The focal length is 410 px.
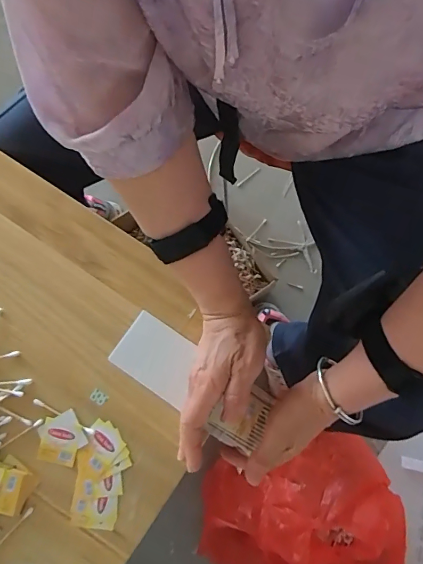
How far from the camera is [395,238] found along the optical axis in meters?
0.438

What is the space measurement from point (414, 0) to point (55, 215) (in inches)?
15.42

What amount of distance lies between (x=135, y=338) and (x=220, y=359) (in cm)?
12.0

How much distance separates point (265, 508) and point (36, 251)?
598mm

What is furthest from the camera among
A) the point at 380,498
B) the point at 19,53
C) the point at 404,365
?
the point at 380,498

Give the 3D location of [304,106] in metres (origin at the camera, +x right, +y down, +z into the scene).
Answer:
(0.058, -0.110, 0.256)

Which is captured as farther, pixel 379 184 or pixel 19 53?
pixel 379 184

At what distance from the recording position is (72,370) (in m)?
0.435

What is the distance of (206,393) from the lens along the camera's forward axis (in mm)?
354

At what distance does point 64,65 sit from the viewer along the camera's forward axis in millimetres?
257

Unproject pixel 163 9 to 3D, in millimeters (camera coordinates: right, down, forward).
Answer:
(-29, -164, 247)

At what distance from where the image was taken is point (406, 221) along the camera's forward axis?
43.3 centimetres

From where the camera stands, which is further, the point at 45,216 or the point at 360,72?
the point at 45,216

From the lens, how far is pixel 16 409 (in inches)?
16.78

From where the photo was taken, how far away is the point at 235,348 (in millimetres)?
354

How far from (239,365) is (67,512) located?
0.238m

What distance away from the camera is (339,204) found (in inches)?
18.56

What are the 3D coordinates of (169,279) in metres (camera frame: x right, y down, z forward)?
(-0.046, -0.003, 0.448)

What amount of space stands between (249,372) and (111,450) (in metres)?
0.177

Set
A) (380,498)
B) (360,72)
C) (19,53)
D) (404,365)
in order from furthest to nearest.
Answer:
(380,498)
(404,365)
(19,53)
(360,72)

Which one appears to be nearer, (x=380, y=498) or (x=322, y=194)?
(x=322, y=194)

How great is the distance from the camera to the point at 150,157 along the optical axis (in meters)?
0.301

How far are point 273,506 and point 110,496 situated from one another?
43.0cm
